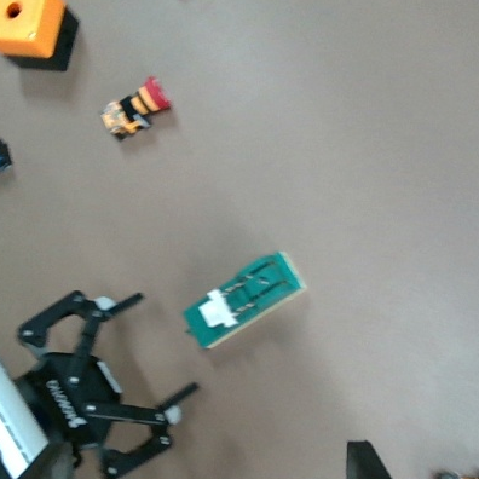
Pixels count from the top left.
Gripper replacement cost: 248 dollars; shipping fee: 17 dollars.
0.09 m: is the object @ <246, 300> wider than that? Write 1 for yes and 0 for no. 0
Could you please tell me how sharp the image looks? The image is somewhat soft and slightly blurry, though the main objects can still be made out.
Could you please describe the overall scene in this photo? A black robotic gripper with open fingers reaches in from the lower left over a plain greyish surface. Near the middle lies a green rectangular object with a white piece on it, and a small figure with black, yellow and red parts lies further up. An orange and black block sits in the upper left corner, and a few other items are cut off at the edges.
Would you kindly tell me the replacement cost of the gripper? The gripper replacement cost is 248 dollars.
